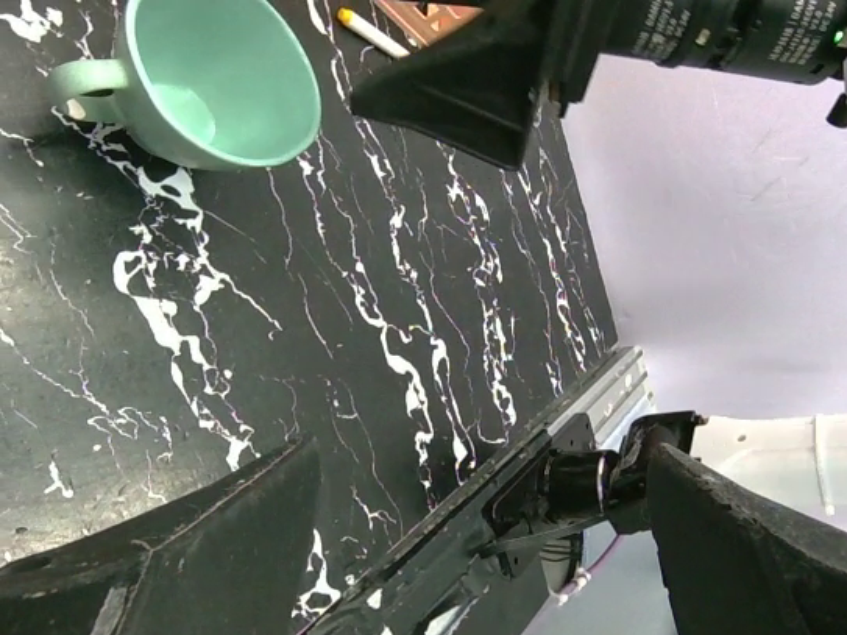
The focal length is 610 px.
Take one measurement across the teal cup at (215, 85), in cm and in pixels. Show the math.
Physical span ≈ 11.8 cm
Edges: (49, 85), (317, 85)
Span in the image = 317 - 49 = 268 px
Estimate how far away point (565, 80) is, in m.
0.230
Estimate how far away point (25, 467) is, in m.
0.239
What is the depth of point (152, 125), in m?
0.252
